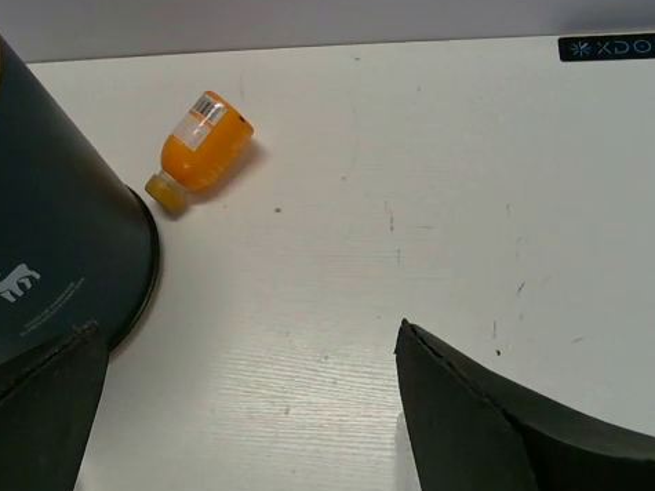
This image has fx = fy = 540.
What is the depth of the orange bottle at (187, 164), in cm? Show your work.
Physical size ~ 11.8 cm
Edge pixels: (157, 200), (234, 108)
Size in pixels = sqrt((234 - 157)**2 + (200 - 108)**2) = 120 px
Distance from the camera = focal length * physical size / size in pixels = 540 * 11.8 / 120 = 53.1 cm
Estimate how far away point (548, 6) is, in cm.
53.8
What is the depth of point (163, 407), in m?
0.48
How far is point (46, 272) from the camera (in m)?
0.39
